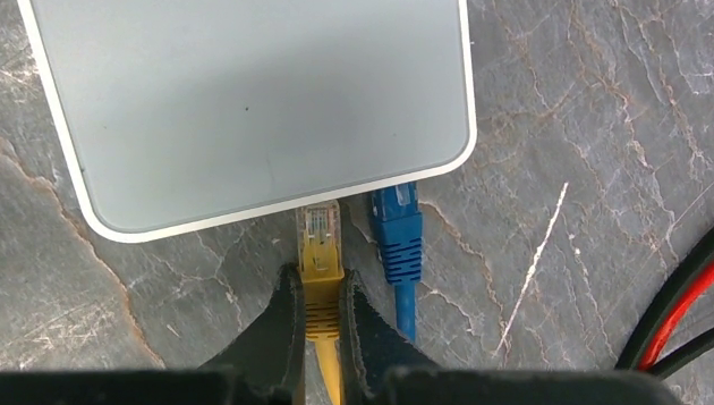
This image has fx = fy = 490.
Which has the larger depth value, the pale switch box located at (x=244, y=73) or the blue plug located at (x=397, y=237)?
The blue plug is the more distant one.
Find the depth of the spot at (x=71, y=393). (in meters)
Depth: 0.032 meters.
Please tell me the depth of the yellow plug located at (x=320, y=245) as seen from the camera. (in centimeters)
Roughly 13.1 centimeters.
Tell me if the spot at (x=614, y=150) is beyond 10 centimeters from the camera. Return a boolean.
true
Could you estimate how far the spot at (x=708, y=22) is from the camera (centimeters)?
18.8 centimeters or so.
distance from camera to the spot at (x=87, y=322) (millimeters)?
134 millimeters, roughly.
